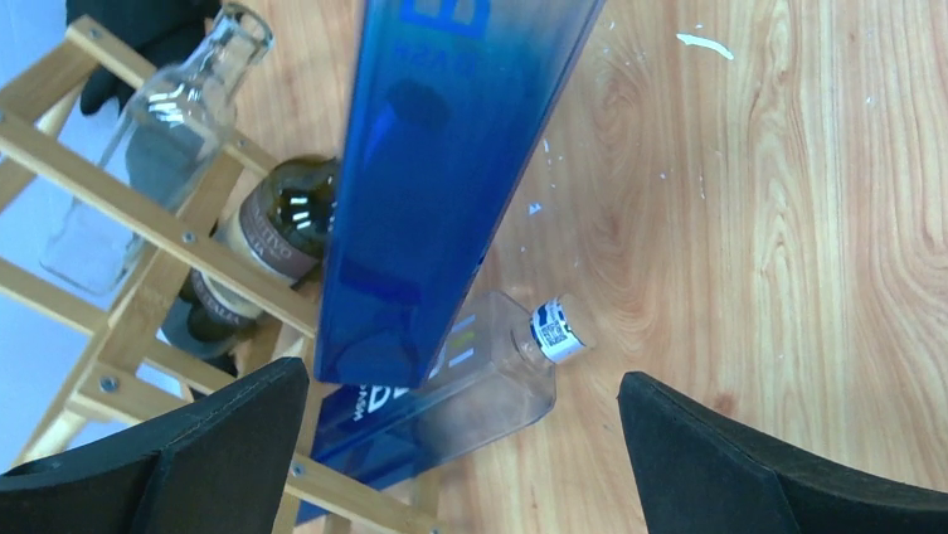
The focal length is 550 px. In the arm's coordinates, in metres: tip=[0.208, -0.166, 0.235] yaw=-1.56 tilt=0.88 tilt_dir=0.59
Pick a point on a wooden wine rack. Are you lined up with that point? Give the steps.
Wooden wine rack: at (8, 125)
Going straight down, the gripper lands at: (668, 288)
Gap right in the picture ~ -0.270 m
Gap up in the picture ~ 0.085 m
Picture right, in the arm's axes = (cos(yaw), sin(yaw)) = (cos(-1.56), sin(-1.56)) = (0.011, -1.000)
Picture up, in the arm's axes = (-sin(yaw), cos(yaw)) = (1.000, 0.011)
Move = gap right * picture right + gap up * picture up = -0.270 * (0.011, -1.000) + 0.085 * (1.000, 0.011) = (0.082, 0.271) m
Target = tip + move = (0.208, -0.166) + (0.082, 0.271) = (0.290, 0.105) m
Distance to move = sqrt(0.082**2 + 0.271**2) = 0.283 m
Lined up (within 0.02 m)? 0.283 >= 0.02, so no
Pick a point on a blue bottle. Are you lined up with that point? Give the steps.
Blue bottle: at (467, 62)
Going straight down, the gripper lands at: (668, 288)
Gap right in the picture ~ -0.004 m
Gap up in the picture ~ 0.084 m
Picture right, in the arm's axes = (cos(yaw), sin(yaw)) = (cos(-1.56), sin(-1.56)) = (0.011, -1.000)
Picture up, in the arm's axes = (-sin(yaw), cos(yaw)) = (1.000, 0.011)
Move = gap right * picture right + gap up * picture up = -0.004 * (0.011, -1.000) + 0.084 * (1.000, 0.011) = (0.084, 0.005) m
Target = tip + move = (0.208, -0.166) + (0.084, 0.005) = (0.292, -0.161) m
Distance to move = sqrt(0.084**2 + 0.005**2) = 0.084 m
Lined up (within 0.02 m)? 0.084 >= 0.02, so no
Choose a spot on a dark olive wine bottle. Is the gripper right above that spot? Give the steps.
Dark olive wine bottle: at (275, 232)
Going straight down, the gripper lands at: (668, 288)
Gap right in the picture ~ -0.213 m
Gap up in the picture ~ 0.030 m
Picture right, in the arm's axes = (cos(yaw), sin(yaw)) = (cos(-1.56), sin(-1.56)) = (0.011, -1.000)
Picture up, in the arm's axes = (-sin(yaw), cos(yaw)) = (1.000, 0.011)
Move = gap right * picture right + gap up * picture up = -0.213 * (0.011, -1.000) + 0.030 * (1.000, 0.011) = (0.028, 0.213) m
Target = tip + move = (0.208, -0.166) + (0.028, 0.213) = (0.236, 0.047) m
Distance to move = sqrt(0.028**2 + 0.213**2) = 0.215 m
Lined up (within 0.02 m)? 0.215 >= 0.02, so no
